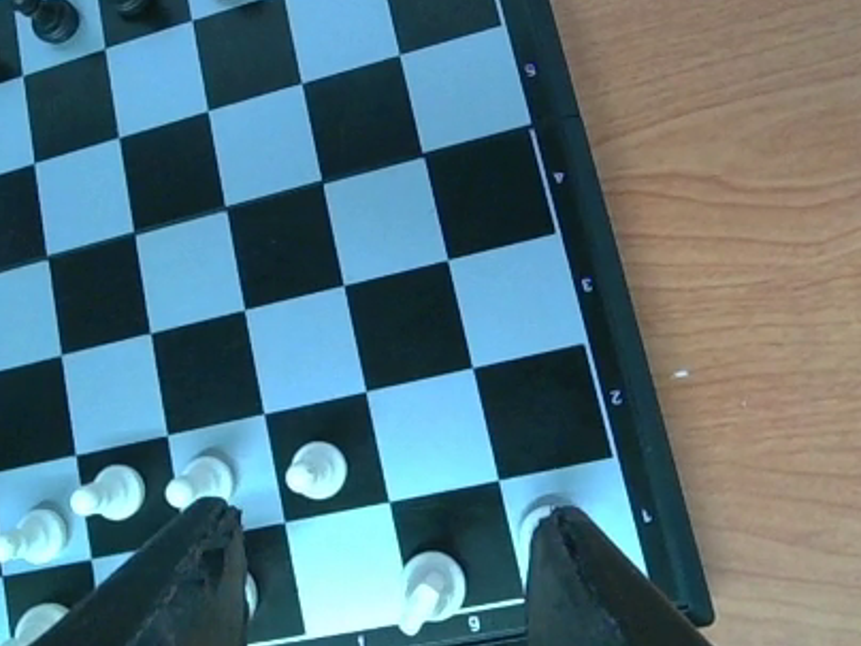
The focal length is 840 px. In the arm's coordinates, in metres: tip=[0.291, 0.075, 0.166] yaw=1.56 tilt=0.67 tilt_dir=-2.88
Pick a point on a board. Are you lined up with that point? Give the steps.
Board: at (278, 216)
Going straight down, the gripper lands at: (506, 448)
Offset right in the image: about -0.067 m
Offset up in the image: about 0.068 m
Image right, in the arm's axes = (cos(yaw), sin(yaw)) = (cos(1.56), sin(1.56)) = (0.011, 1.000)
Image up, in the arm's axes = (-sin(yaw), cos(yaw)) = (-1.000, 0.011)
Move = offset right * image right + offset up * image up = -0.067 * (0.011, 1.000) + 0.068 * (-1.000, 0.011) = (-0.069, -0.066) m
New position = tip + move = (0.291, 0.075) + (-0.069, -0.066) = (0.222, 0.009) m
Length of the move = sqrt((-0.069)^2 + (-0.066)^2) = 0.095 m
Lined up (within 0.02 m)? 0.095 >= 0.02, so no
